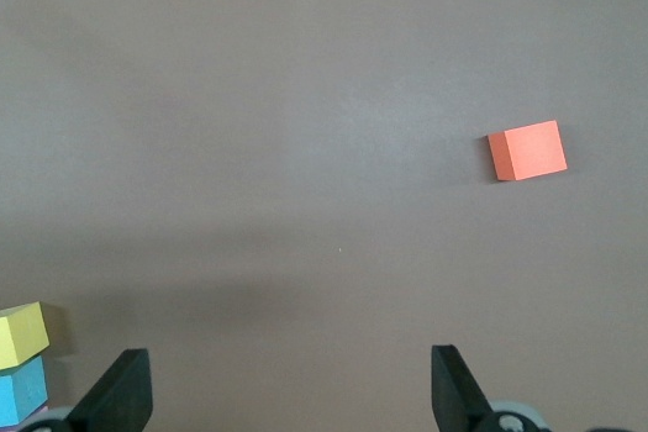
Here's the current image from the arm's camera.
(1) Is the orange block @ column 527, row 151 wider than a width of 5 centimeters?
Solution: yes
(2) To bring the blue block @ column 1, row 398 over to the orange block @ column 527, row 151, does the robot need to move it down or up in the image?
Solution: up
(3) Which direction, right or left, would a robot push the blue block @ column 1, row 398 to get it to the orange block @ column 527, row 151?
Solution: right
